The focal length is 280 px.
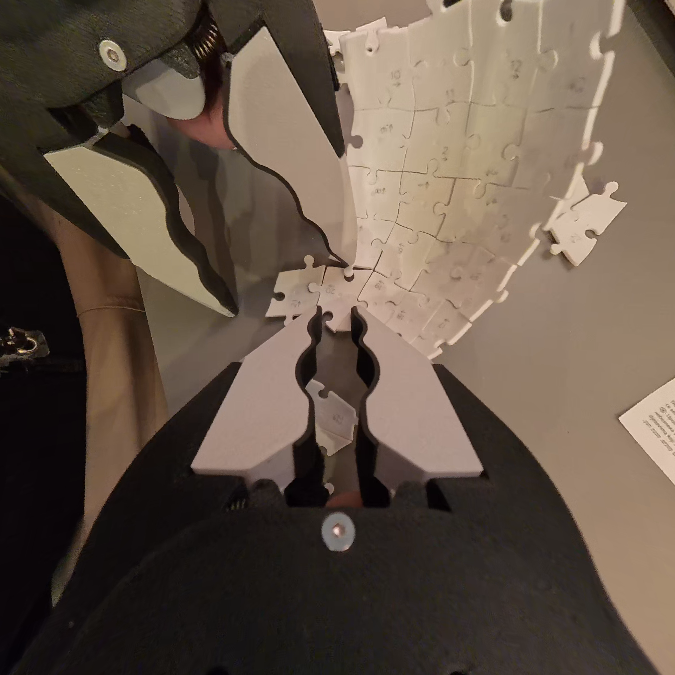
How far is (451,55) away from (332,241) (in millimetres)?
78

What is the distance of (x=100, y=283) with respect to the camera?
18.3cm

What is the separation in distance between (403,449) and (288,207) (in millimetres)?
155

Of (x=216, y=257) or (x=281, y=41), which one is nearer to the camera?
(x=281, y=41)

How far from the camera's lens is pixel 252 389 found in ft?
0.28

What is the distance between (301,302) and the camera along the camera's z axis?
162mm

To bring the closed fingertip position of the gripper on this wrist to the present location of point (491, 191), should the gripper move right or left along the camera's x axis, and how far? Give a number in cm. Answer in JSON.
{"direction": "right", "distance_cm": 6.2}

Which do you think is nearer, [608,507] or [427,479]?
[427,479]

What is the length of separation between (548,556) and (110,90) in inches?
6.19

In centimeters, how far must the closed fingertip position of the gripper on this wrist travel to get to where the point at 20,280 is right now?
17.9

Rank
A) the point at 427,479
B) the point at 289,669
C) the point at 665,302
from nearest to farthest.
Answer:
the point at 289,669
the point at 427,479
the point at 665,302

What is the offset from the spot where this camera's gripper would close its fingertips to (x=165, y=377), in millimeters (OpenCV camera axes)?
(-102, 38, 14)

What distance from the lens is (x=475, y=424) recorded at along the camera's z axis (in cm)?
7.5

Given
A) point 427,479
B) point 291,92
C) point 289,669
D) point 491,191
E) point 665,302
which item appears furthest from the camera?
point 665,302

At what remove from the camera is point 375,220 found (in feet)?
0.51

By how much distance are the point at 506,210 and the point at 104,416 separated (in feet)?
0.76

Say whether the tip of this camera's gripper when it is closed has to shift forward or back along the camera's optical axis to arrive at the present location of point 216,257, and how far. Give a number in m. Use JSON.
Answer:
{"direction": "forward", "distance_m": 0.021}

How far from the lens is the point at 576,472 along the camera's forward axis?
0.14 m

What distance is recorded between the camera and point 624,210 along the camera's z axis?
14.8cm

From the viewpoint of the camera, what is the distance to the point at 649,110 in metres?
0.15

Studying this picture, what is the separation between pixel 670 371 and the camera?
0.449ft

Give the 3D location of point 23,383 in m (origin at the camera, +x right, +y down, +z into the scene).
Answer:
(-0.153, 0.023, 0.139)

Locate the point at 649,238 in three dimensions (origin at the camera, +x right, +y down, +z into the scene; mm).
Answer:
(160, -51, 145)

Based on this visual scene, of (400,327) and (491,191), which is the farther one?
(400,327)

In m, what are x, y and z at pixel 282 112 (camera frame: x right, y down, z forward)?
(-0.018, -0.073, 0.092)

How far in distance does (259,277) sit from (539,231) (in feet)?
0.52
